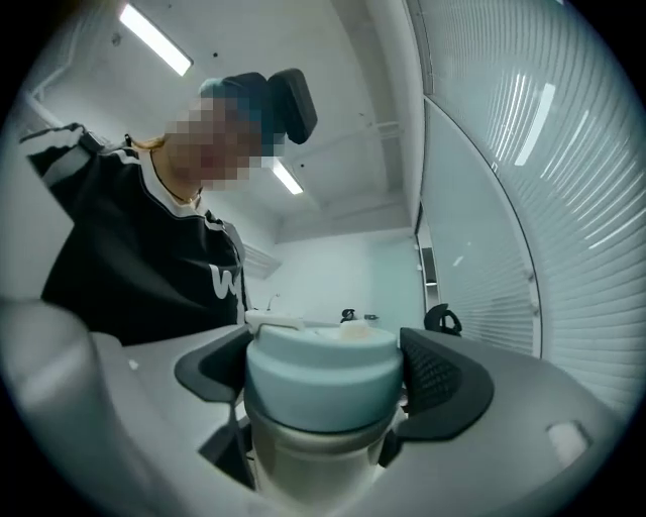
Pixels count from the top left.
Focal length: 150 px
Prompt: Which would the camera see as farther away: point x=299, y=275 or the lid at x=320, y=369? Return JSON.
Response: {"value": "point x=299, y=275"}

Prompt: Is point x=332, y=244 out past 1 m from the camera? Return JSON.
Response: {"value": true}

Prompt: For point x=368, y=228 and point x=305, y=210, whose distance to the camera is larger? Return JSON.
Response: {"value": "point x=305, y=210"}

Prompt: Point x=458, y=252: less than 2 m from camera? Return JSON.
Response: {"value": true}

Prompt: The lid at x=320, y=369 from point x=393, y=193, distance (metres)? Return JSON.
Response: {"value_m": 3.3}

